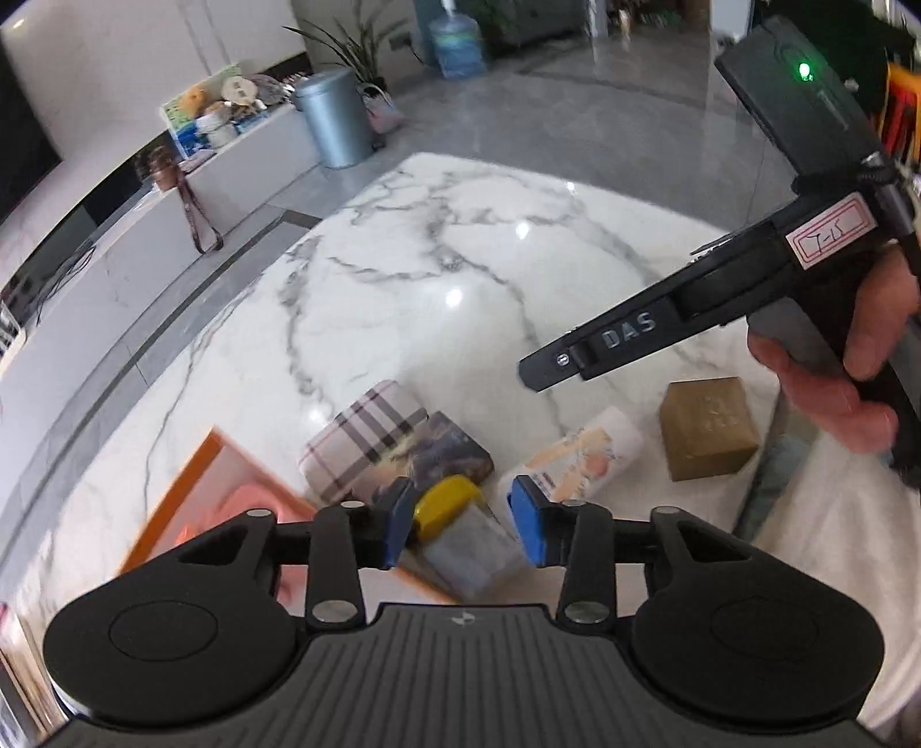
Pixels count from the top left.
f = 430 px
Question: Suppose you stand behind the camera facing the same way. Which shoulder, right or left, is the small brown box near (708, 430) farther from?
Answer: left

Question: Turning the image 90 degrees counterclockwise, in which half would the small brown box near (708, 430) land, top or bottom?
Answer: top

